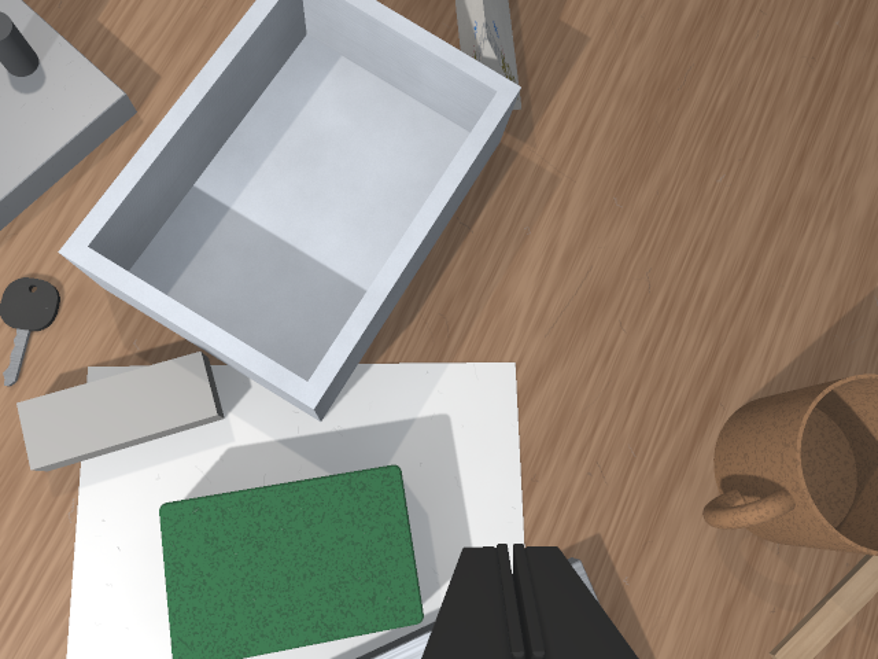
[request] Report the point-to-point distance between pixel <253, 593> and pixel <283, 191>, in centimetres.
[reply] 20.2 centimeters
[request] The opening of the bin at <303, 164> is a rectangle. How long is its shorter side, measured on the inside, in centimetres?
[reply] 11.5 centimeters
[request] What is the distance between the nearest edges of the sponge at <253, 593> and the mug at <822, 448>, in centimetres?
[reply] 13.9 centimeters
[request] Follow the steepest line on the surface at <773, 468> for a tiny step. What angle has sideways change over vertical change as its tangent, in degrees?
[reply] 0 deg
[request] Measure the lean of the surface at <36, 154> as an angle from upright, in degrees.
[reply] 90 deg
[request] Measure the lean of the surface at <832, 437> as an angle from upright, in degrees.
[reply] 90 deg
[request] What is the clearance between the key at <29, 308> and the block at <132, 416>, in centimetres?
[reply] 1.6 centimeters
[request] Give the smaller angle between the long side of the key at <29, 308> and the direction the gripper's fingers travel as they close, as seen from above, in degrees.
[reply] 81 deg
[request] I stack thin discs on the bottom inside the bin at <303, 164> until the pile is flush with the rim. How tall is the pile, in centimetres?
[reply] 5.1 centimeters
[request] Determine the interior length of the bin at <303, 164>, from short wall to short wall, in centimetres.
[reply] 16.9 centimeters
